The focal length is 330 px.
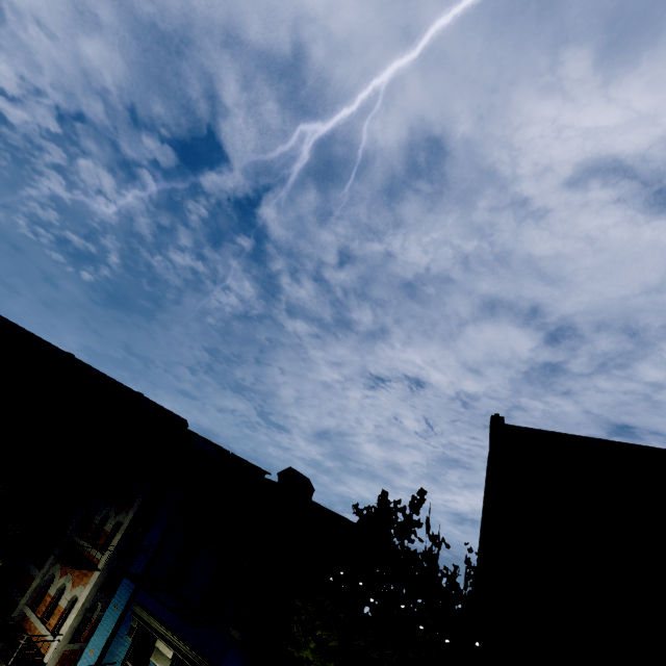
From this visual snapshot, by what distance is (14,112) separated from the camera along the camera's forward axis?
79875 millimetres

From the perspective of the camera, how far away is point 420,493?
5.23 meters

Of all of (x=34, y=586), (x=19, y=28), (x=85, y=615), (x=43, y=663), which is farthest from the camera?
(x=19, y=28)

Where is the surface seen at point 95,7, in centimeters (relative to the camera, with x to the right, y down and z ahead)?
(-5601, -7660, 7844)

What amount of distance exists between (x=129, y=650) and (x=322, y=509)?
6.91m

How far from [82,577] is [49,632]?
163 centimetres

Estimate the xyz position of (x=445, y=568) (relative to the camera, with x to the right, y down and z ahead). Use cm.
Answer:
(212, 442, 624)

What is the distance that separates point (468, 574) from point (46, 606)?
606 inches

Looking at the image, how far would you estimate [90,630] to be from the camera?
12.0 metres

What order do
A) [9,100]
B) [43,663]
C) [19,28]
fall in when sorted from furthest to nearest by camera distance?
1. [9,100]
2. [19,28]
3. [43,663]

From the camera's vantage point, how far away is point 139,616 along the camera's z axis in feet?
34.0

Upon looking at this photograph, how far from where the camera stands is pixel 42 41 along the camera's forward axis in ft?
252

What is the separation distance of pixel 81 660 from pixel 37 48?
117893 mm

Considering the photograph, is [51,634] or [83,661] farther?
[51,634]

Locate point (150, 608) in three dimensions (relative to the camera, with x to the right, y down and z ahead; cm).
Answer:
(-578, 872, 1055)

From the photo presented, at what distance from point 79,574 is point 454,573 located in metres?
14.3

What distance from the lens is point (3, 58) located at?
7475cm

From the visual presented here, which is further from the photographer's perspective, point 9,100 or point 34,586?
point 9,100

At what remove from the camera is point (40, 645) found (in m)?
11.5

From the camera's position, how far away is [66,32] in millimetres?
78312

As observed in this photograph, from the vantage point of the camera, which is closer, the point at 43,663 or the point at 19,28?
the point at 43,663

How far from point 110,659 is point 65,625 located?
2723mm

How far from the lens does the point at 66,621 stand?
11.5 metres
